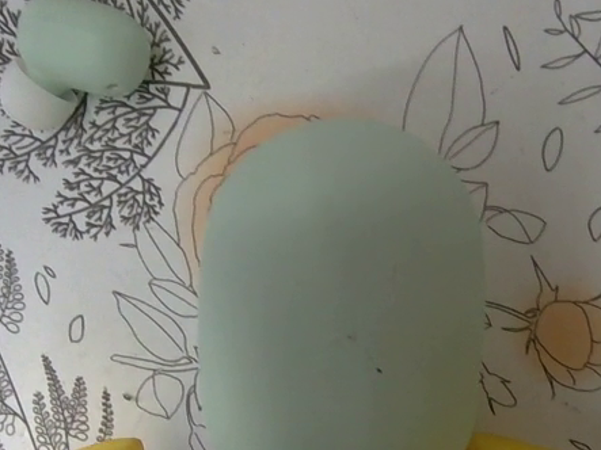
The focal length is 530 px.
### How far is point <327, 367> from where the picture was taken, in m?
Estimated at 0.073 m.

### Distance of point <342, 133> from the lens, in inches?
3.0 in from the camera.

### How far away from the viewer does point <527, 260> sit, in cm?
The depth is 9.5 cm.

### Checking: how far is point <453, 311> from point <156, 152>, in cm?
Roughly 6.0 cm.

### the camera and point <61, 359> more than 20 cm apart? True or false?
False

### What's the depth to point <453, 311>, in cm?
7.5 cm, roughly.

